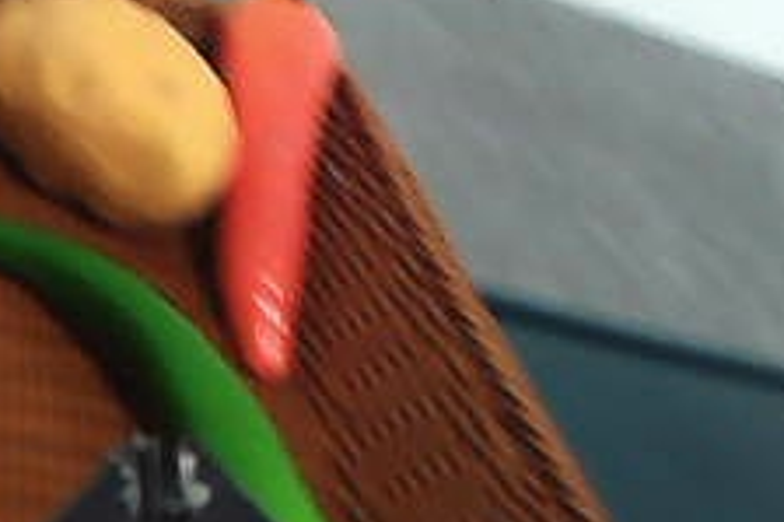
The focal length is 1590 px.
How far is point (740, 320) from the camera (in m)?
0.703
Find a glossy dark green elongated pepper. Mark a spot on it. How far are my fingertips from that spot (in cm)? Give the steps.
Where the fingertips would meet: at (161, 495), depth ≈ 13.3 cm
Glossy dark green elongated pepper: at (145, 338), depth ≈ 43.4 cm
Ahead = object depth - fingertip depth = 43.4 - 13.3 = 30.1 cm
Right of the fingertips ≈ -0.5 cm
Down from the fingertips ≈ 1.8 cm
Distance = √(ahead² + right² + down²) = √(30.1² + (-0.5)² + 1.8²) = 30.2 cm
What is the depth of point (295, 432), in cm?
46.8
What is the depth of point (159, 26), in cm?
51.1
